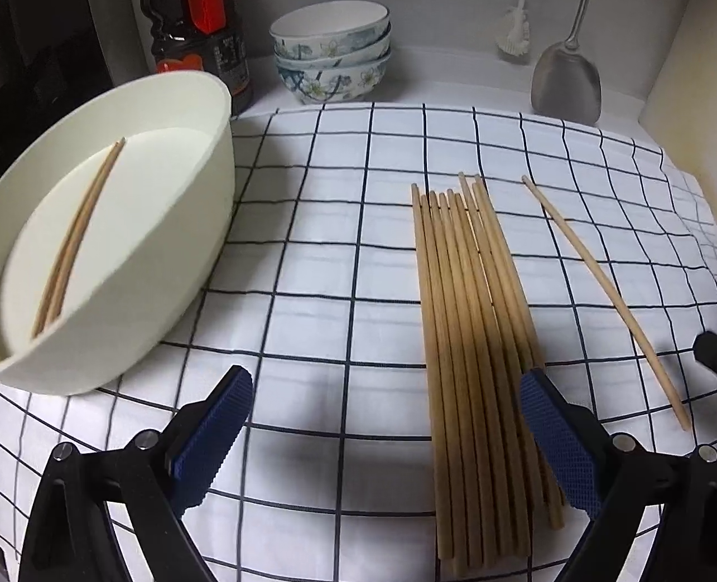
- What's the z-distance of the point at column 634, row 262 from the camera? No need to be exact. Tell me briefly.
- The point at column 634, row 262 lies at roughly 20 centimetres from the camera.
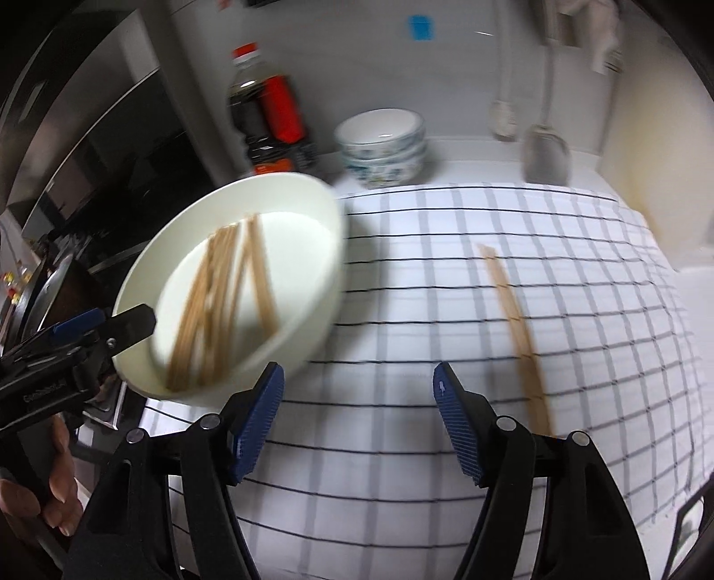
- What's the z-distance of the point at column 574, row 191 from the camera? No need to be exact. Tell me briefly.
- The point at column 574, row 191 lies at roughly 28 centimetres from the camera.
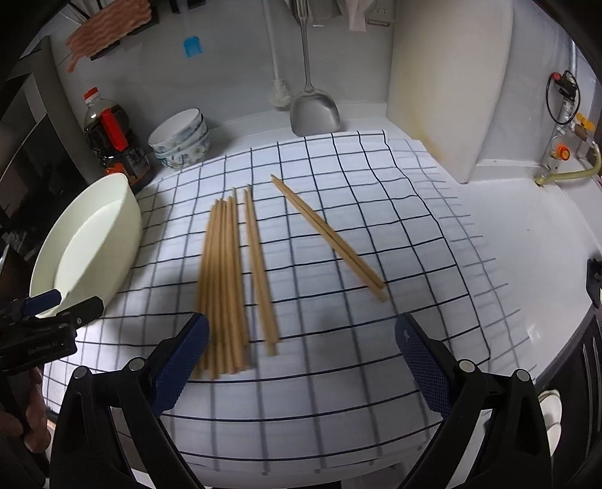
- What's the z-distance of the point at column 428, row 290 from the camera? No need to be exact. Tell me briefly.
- The point at column 428, row 290 lies at roughly 22 centimetres from the camera.
